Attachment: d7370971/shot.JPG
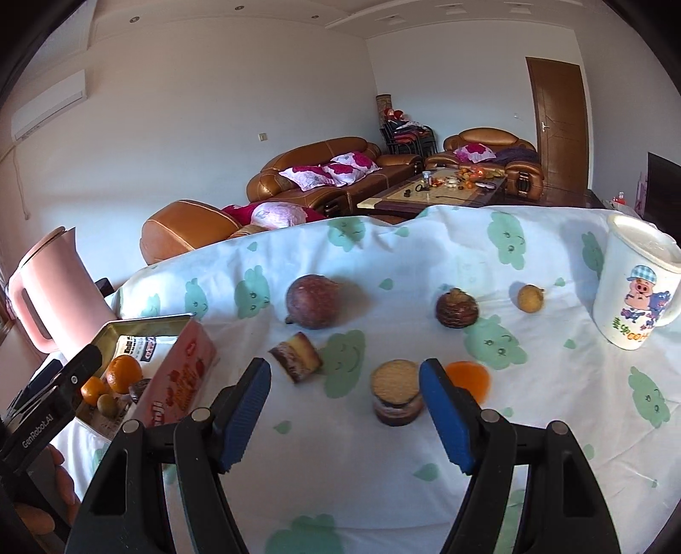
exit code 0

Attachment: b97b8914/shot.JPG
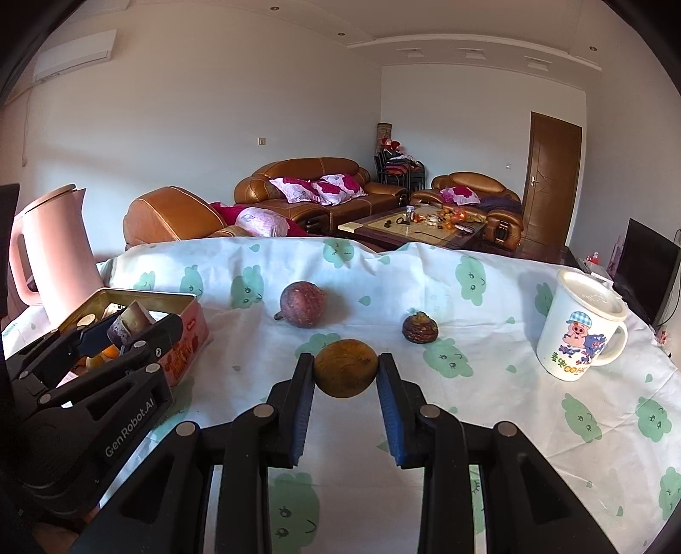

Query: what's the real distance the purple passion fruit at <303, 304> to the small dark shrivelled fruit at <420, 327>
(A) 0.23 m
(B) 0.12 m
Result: (B) 0.12 m
